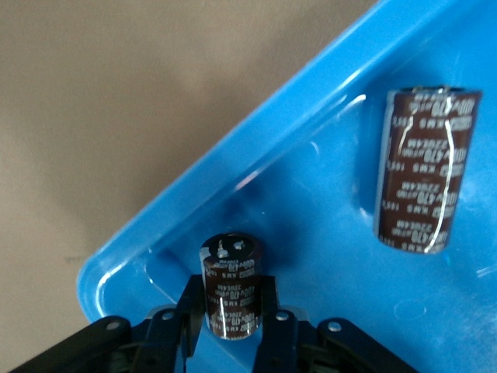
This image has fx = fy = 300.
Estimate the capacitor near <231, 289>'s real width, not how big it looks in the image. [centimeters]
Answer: 2.6 centimeters
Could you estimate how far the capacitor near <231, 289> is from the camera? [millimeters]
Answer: 132 millimeters
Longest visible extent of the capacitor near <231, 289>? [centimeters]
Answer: 5.1 centimeters
